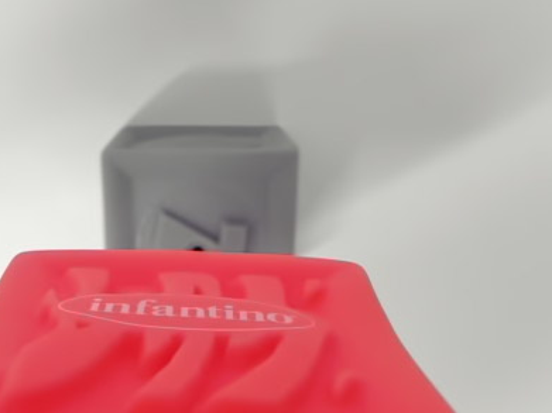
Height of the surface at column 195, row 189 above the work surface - 2.0 inches
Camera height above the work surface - 9.7 inches
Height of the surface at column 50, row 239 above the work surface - 0.0 inches
